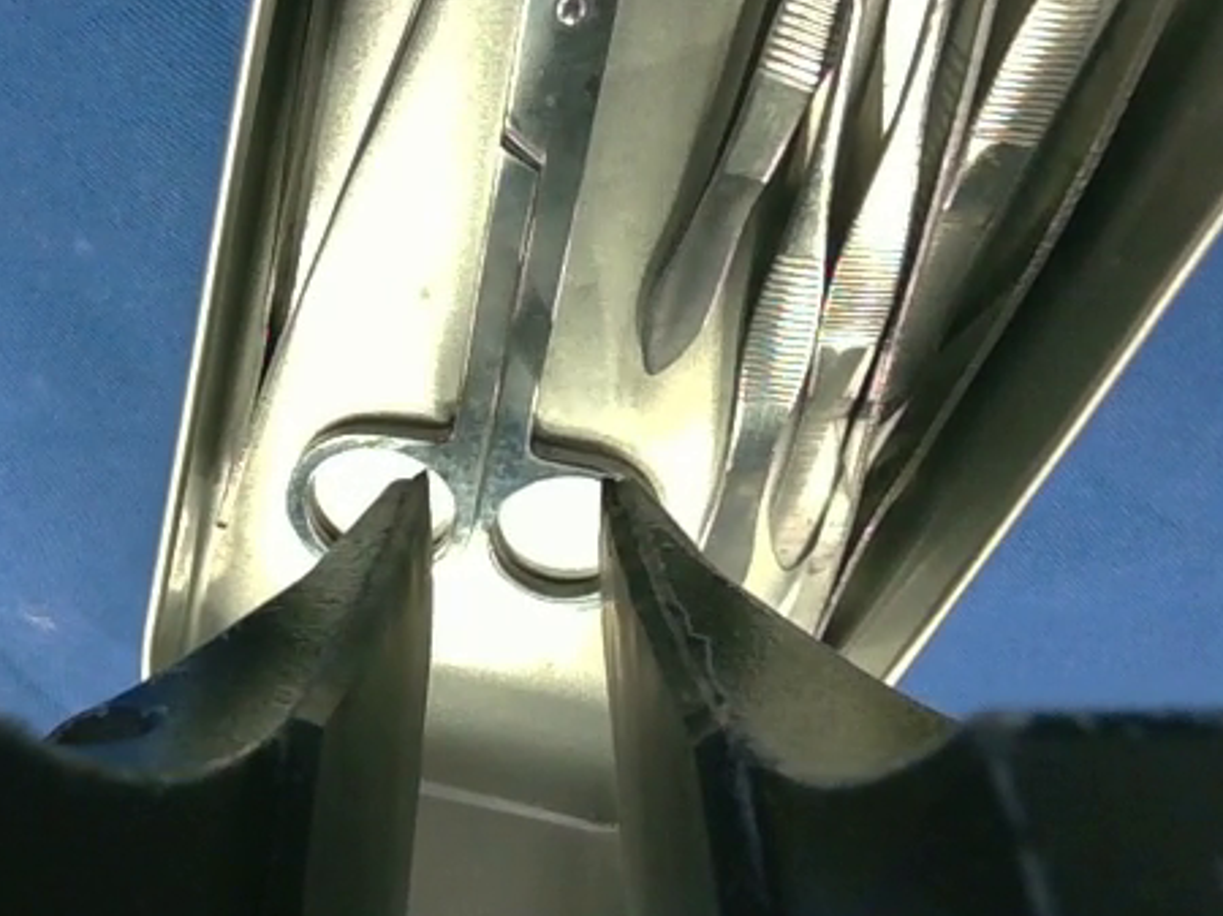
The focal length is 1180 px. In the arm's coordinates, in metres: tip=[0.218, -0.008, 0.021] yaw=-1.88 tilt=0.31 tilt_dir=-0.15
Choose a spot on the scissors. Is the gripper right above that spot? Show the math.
Scissors: at (479, 458)
Where the gripper would land: (519, 448)
Error right in the picture ≈ -0.006 m
Error up in the picture ≈ -0.002 m
Picture right, in the arm's axes = (cos(yaw), sin(yaw)) = (cos(-1.88), sin(-1.88)) = (-0.304, -0.953)
Picture up, in the arm's axes = (-sin(yaw), cos(yaw)) = (0.953, -0.304)
Move = error right · picture right + error up · picture up = -0.006 · (-0.304, -0.953) + (-0.002) · (0.953, -0.304) = (0.000, 0.006) m
Target = tip + move = (0.218, -0.008) + (0.000, 0.006) = (0.218, -0.002) m
Length of the move = √(0.000² + 0.006²) = 0.006 m
Lined up (within 0.02 m)? 0.006 < 0.02, so yes
